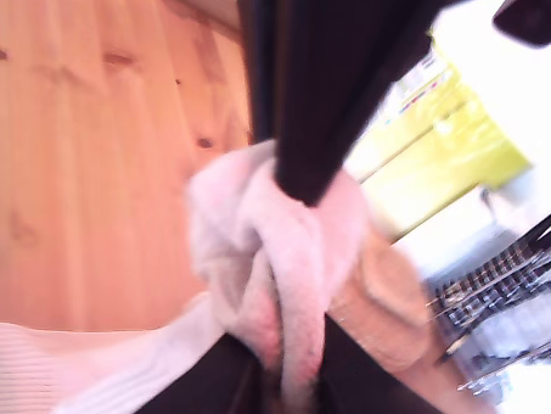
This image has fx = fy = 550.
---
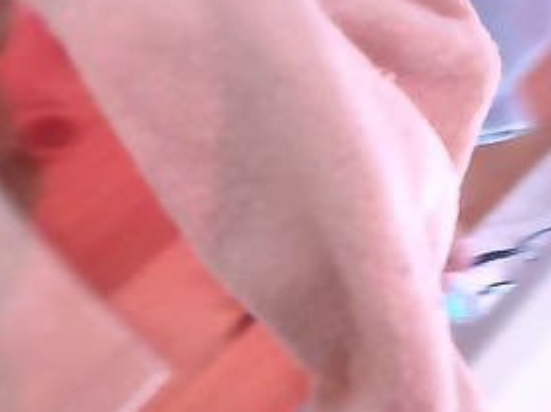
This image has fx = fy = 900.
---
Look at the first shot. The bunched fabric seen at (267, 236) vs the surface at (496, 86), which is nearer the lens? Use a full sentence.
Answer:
Of the bunched fabric seen at (267, 236) and the surface at (496, 86), the lower depth value goes to the bunched fabric seen at (267, 236).
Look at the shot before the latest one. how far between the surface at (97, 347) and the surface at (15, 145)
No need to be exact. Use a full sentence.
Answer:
The distance from the surface at (97, 347) to the surface at (15, 145) is 0.17 metres.
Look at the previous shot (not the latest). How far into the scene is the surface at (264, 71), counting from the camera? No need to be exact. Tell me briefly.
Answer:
The depth at the surface at (264, 71) is 0.14 metres.
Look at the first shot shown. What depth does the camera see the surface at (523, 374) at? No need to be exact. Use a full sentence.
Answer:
The photo places the surface at (523, 374) at a depth of 0.67 metres.
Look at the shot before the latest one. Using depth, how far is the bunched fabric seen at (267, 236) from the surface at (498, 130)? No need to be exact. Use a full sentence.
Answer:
The actual distance between the bunched fabric seen at (267, 236) and the surface at (498, 130) is close to 0.64 metres.
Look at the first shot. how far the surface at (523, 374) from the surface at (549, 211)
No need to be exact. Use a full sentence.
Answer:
The segment joining the surface at (523, 374) and the surface at (549, 211) has a length of 0.21 metres.
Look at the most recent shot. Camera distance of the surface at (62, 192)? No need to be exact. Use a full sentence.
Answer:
The surface at (62, 192) lies at roughly 0.31 metres from the camera.
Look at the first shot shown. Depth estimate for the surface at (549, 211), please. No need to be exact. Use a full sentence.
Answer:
From where the picture was taken, the surface at (549, 211) is about 0.72 metres away.
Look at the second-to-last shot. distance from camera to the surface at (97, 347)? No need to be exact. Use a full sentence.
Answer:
Along the camera's viewing axis, the surface at (97, 347) is 0.35 metres out.
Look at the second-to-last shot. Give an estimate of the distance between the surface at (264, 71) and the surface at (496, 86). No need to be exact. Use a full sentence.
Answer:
The surface at (264, 71) and the surface at (496, 86) are 0.74 metres apart.
